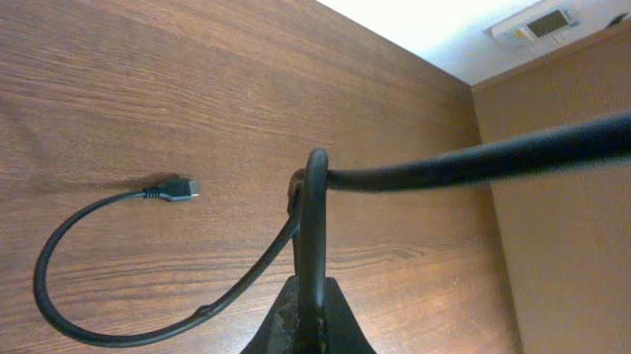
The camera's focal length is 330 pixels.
I want to know how far pixel [464, 73] is from pixel [91, 160].
A: 84 centimetres B: 118 centimetres
-> A
Which has the lower depth value, pixel [80, 117] or pixel [464, 73]?
A: pixel [464, 73] B: pixel [80, 117]
-> B
Tell me the distance between the camera and pixel [583, 63].
A: 140 centimetres B: 73 centimetres C: 38 centimetres D: 266 centimetres
-> B
Depth reading at pixel [532, 251]?
A: 167 centimetres B: 78 centimetres
-> B
How far is pixel [150, 39] from me, looking through this camera?
A: 22 centimetres B: 34 centimetres
-> B
what's the real distance pixel [80, 117] to pixel [227, 176]
A: 61 centimetres B: 14 centimetres C: 38 centimetres D: 23 centimetres
-> B
Please identify which of pixel [91, 160] and pixel [227, 176] is nearest the camera.
A: pixel [227, 176] B: pixel [91, 160]
-> B
